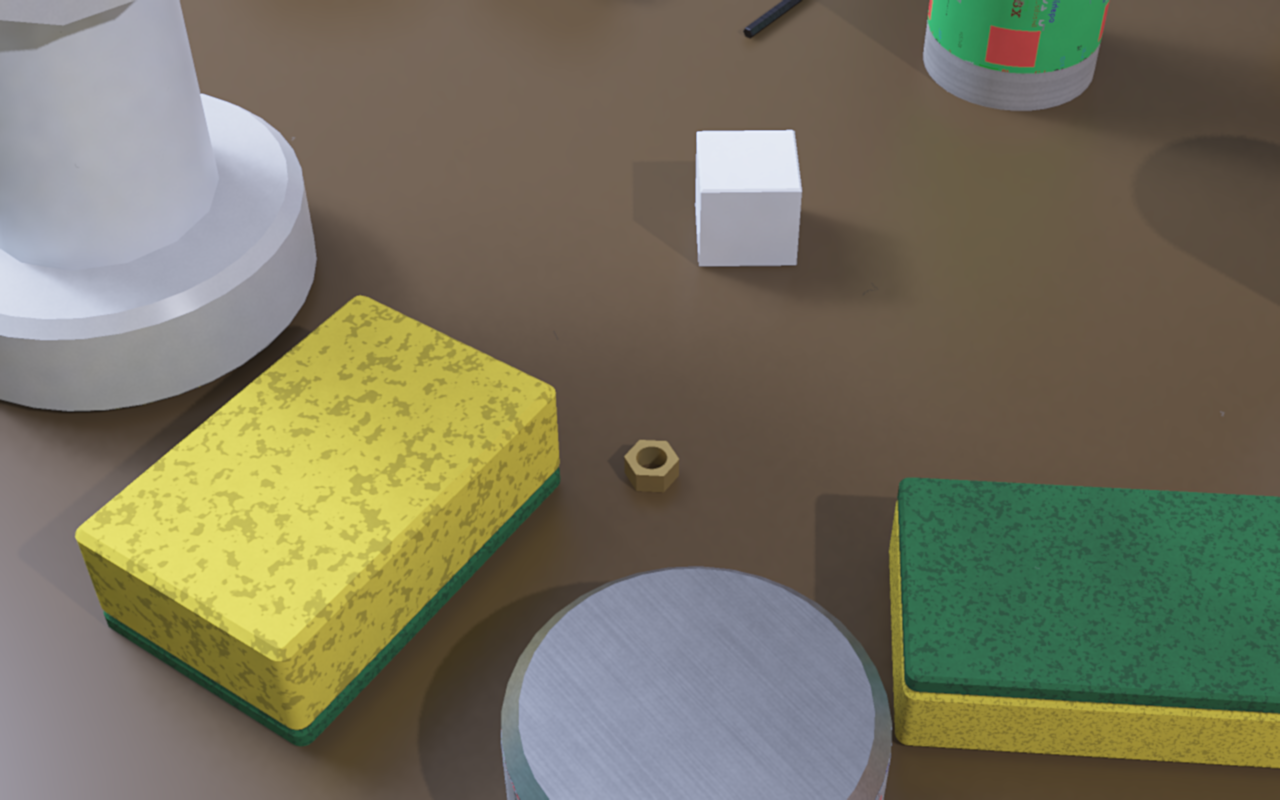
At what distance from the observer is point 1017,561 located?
1.341 feet

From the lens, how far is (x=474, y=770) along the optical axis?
40.1 centimetres

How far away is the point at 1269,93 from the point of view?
59.2cm

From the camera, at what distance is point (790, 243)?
52.2 cm

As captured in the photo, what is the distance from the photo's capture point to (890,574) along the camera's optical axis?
1.437 feet

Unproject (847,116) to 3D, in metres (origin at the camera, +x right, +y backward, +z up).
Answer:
(0.071, -0.584, 0.096)

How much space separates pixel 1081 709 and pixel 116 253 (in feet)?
0.925

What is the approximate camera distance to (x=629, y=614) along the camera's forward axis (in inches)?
15.33

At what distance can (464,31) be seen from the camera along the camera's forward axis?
62.3 centimetres

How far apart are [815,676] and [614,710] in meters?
0.045

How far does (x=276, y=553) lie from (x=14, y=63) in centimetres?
14.2

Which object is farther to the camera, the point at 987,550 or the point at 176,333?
the point at 176,333

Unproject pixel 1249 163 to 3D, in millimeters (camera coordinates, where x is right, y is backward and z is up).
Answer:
(200, -564, 78)

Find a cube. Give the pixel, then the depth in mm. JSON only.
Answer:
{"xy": [747, 198], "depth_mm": 510}

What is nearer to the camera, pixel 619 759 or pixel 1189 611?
pixel 619 759

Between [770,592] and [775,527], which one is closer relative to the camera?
[770,592]

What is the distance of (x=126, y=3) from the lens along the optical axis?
434mm

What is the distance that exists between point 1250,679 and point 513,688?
0.164 m
